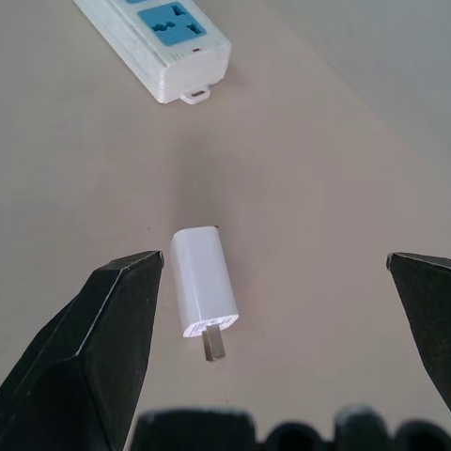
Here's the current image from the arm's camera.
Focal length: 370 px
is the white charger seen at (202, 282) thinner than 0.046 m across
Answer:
yes
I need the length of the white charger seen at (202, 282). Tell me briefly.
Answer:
About 0.070 m, I think.
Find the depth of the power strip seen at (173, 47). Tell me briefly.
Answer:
Roughly 0.243 m from the viewpoint.
